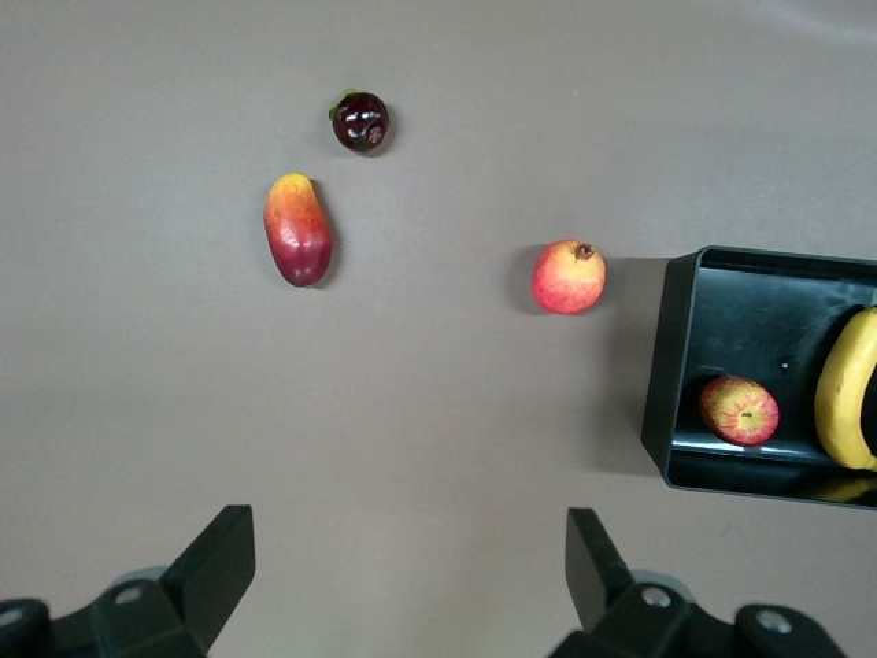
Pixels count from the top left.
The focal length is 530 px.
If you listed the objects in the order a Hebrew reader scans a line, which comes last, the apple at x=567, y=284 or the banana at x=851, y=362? The apple.
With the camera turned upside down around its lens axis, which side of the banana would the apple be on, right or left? Right.
